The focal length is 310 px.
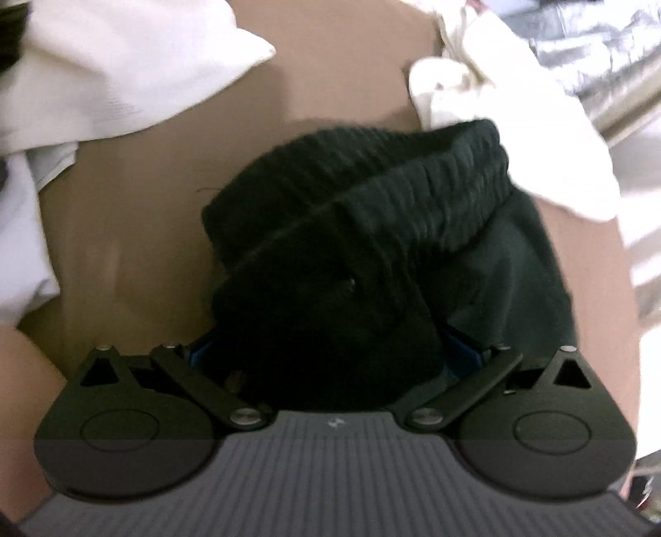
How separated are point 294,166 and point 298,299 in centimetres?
6.2

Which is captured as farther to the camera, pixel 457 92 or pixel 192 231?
pixel 457 92

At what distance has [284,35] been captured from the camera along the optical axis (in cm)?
21.5

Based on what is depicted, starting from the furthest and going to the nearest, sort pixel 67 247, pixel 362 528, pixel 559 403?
pixel 67 247 > pixel 559 403 > pixel 362 528

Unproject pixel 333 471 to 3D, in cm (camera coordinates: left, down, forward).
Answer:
(0.0, 3.7, 4.8)

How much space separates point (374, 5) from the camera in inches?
10.78

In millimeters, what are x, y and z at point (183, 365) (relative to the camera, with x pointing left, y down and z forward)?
(45, 30, 83)

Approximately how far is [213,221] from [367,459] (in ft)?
0.377

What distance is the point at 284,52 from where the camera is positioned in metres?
0.210

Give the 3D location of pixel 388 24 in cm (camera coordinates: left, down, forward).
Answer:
(-6.3, -28.2, 27.5)

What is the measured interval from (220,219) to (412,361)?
3.96 inches

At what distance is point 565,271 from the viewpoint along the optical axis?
25.4 cm

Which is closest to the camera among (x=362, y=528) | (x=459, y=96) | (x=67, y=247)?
(x=362, y=528)

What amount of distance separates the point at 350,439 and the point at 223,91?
0.221 metres

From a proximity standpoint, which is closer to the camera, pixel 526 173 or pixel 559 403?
pixel 559 403

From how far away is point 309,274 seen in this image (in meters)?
0.115

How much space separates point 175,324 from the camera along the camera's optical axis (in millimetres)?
145

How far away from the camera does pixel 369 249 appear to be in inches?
4.69

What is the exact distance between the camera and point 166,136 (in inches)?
6.45

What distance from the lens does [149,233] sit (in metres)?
0.149

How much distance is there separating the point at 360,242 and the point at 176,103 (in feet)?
0.518

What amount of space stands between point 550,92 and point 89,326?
1.708 ft

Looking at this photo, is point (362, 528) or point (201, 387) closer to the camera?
point (362, 528)
